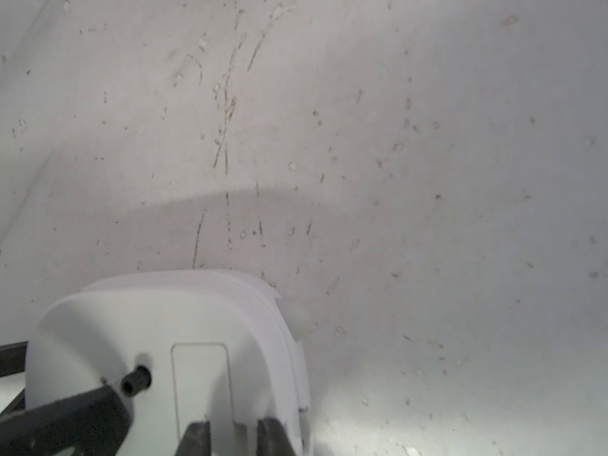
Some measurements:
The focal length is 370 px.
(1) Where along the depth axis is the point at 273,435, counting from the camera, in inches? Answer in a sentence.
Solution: The point at 273,435 is at a depth of 3.4 inches.
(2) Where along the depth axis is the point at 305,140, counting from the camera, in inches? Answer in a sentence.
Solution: The point at 305,140 is at a depth of 5.2 inches.
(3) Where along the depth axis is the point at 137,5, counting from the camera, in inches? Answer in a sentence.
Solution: The point at 137,5 is at a depth of 5.6 inches.
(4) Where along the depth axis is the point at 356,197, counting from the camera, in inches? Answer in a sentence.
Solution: The point at 356,197 is at a depth of 5.1 inches.
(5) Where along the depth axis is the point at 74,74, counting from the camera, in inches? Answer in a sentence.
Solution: The point at 74,74 is at a depth of 5.7 inches.
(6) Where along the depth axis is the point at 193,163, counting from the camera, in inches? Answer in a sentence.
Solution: The point at 193,163 is at a depth of 5.4 inches.
